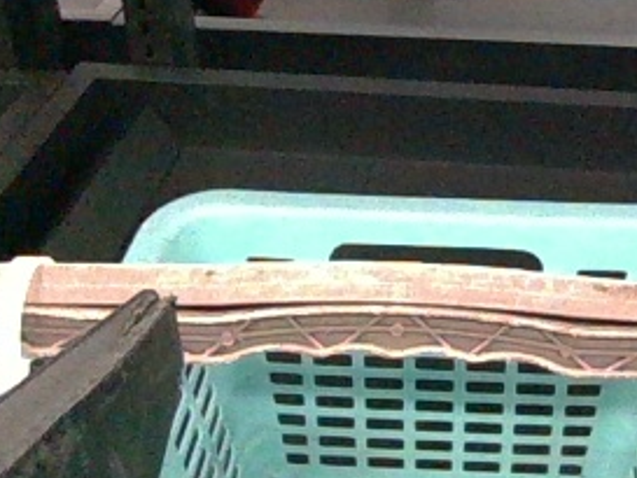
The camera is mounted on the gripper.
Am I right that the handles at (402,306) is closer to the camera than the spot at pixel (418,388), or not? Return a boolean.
True
